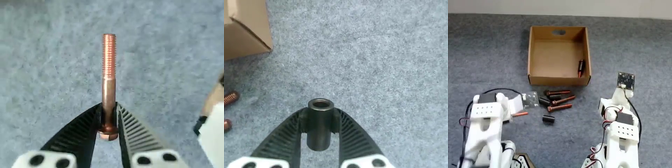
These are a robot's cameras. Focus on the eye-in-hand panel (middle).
Is point (279,137) less than 4 cm away from where the picture was taken?
nope
ok so the cardboard box at pixel (244,32) and point (273,105), which one is further away from the camera in this shot
point (273,105)
How far is point (230,64) from me, looking through this camera?
~16 cm
Measure the straight-line distance from the cardboard box at pixel (244,32) to point (279,137).
~8 cm
How much depth separates point (255,42) from point (373,29)?
~3 cm
